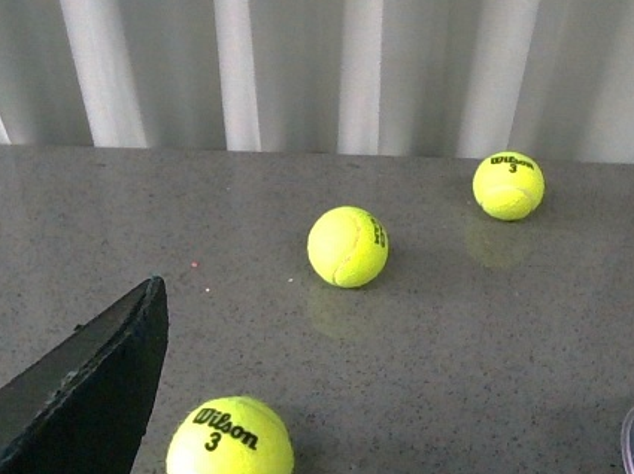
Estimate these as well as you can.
The gap between the jaw tips and the yellow ball near (x=230, y=459) is about 24.5 cm.
